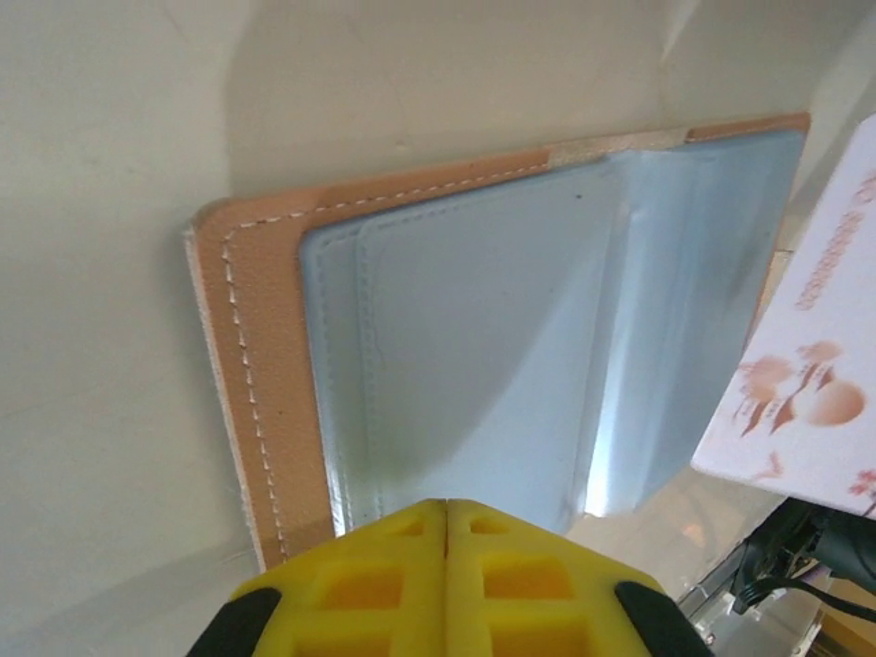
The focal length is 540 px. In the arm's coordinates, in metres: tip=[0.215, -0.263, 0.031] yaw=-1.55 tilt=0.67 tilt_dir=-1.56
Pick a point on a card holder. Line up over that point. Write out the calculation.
Card holder: at (466, 356)
Going straight down, the gripper lands at: (417, 499)
Gap right in the image ≈ 0.011 m
Gap up in the image ≈ 0.026 m
Image right, in the arm's axes = (cos(yaw), sin(yaw)) = (cos(-1.55), sin(-1.55)) = (0.021, -1.000)
Image up, in the arm's axes = (-sin(yaw), cos(yaw)) = (1.000, 0.021)
Move = gap right × image right + gap up × image up = 0.011 × (0.021, -1.000) + 0.026 × (1.000, 0.021) = (0.026, -0.010) m
Goal = tip + move = (0.215, -0.263) + (0.026, -0.010) = (0.241, -0.273) m
Length of the move = √(0.026² + (-0.010)²) = 0.028 m
Lined up already (within 0.02 m)? 0.028 ≥ 0.02, so no
